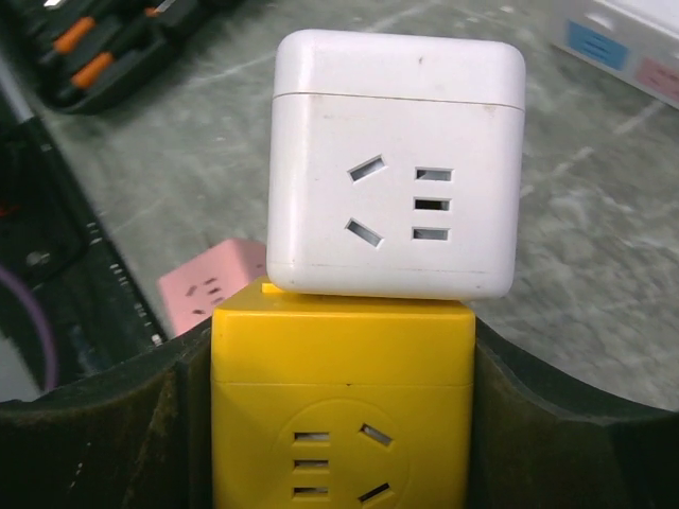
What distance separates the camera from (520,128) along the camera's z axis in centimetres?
9.8

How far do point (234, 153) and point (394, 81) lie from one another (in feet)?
0.835

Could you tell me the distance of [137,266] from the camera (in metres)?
0.362

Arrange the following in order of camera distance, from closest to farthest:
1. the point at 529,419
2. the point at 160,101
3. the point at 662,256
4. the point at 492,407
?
the point at 529,419, the point at 492,407, the point at 662,256, the point at 160,101

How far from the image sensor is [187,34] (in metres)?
0.321

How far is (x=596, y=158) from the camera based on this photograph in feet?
0.876

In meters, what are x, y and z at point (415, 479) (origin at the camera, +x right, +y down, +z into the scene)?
(0.016, 0.048, 0.098)

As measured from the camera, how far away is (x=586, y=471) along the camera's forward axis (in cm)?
5.2

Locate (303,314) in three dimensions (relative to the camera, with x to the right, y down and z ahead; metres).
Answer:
(-0.007, 0.013, 0.098)

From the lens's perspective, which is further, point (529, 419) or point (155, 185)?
point (155, 185)

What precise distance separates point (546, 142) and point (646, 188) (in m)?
0.063

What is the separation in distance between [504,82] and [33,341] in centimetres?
42.0

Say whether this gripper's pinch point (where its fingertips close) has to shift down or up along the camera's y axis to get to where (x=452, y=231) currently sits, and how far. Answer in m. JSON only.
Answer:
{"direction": "up", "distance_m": 0.023}

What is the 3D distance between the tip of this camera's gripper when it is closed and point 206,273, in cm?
14.9

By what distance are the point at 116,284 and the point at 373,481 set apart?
324 mm

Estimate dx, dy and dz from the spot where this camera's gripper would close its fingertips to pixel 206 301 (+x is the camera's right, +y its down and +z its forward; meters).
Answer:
(-0.081, 0.009, 0.124)

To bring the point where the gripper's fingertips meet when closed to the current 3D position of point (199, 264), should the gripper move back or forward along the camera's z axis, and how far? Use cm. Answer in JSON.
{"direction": "forward", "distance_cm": 12.7}

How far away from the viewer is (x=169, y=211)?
351 millimetres

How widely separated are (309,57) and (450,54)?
0.098ft

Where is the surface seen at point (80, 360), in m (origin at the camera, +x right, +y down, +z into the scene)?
(-0.205, 0.084, 0.375)

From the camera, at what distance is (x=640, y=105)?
0.259m

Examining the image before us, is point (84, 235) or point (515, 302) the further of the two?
point (84, 235)

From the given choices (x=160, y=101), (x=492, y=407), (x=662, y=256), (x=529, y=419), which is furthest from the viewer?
(x=160, y=101)

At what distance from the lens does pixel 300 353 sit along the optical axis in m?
0.098

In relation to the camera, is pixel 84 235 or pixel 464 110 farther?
pixel 84 235

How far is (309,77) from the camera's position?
0.320ft

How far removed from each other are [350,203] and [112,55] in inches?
12.09
